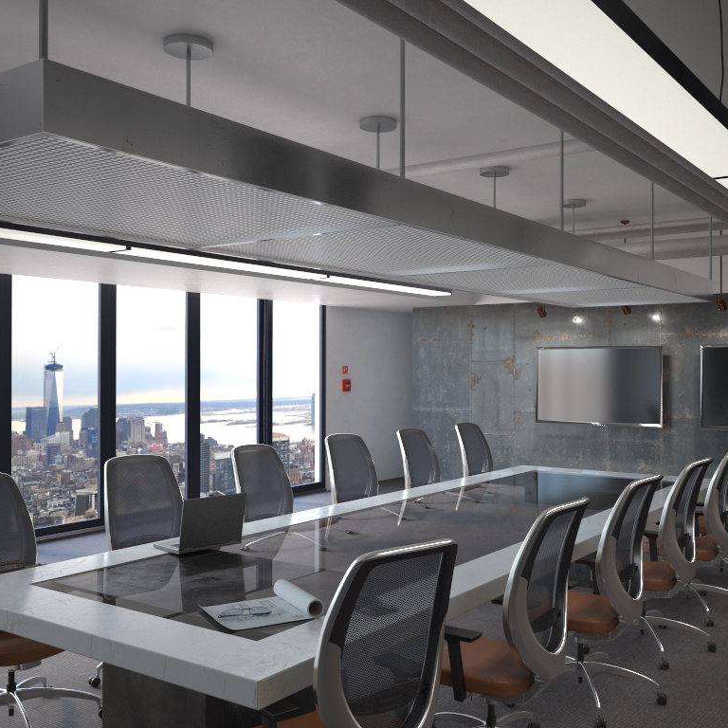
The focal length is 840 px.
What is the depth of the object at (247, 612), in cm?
314.0
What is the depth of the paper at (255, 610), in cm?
322.1
